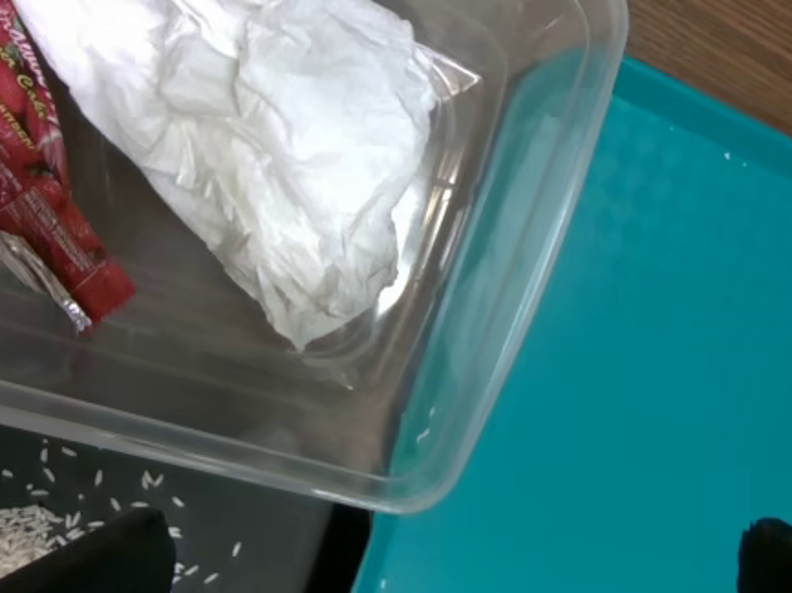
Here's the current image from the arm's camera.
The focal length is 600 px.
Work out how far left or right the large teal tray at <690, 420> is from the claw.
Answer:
right by 13.4 cm
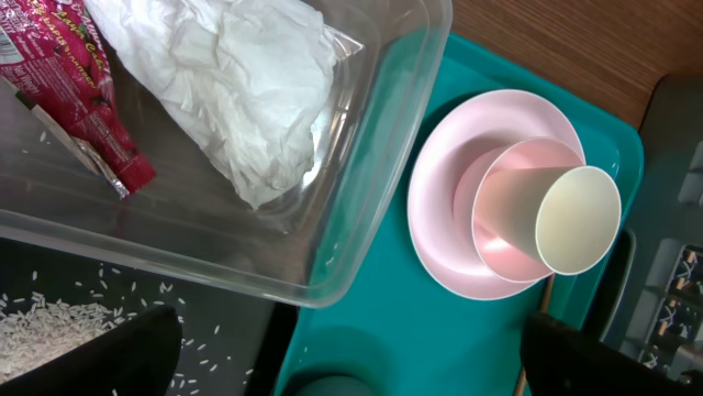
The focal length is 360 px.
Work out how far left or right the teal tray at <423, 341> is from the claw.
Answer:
right by 6.8 cm
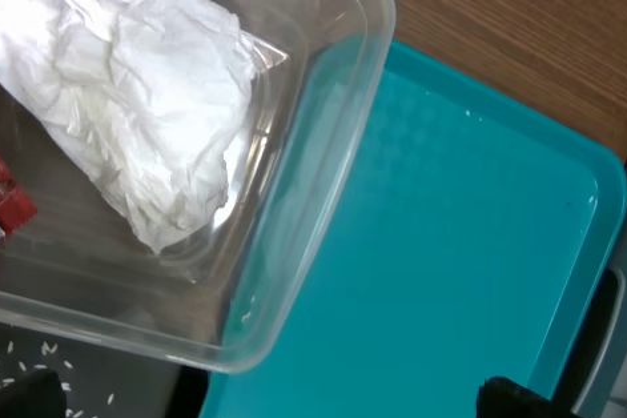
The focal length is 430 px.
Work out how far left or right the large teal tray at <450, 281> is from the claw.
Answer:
right by 14.1 cm
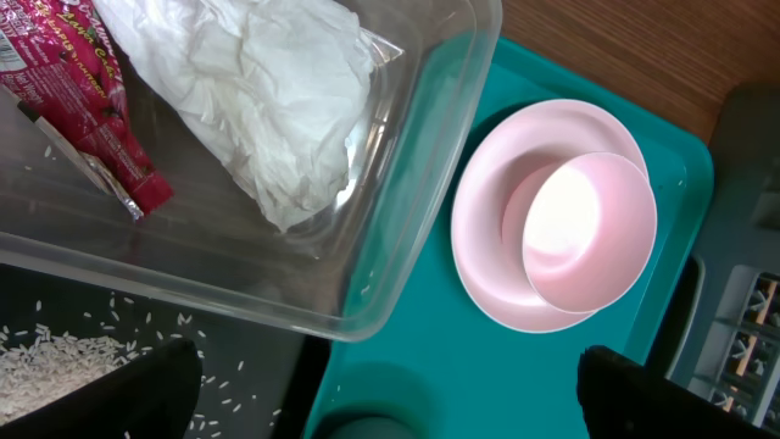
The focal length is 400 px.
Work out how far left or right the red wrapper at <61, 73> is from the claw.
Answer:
left by 16.2 cm
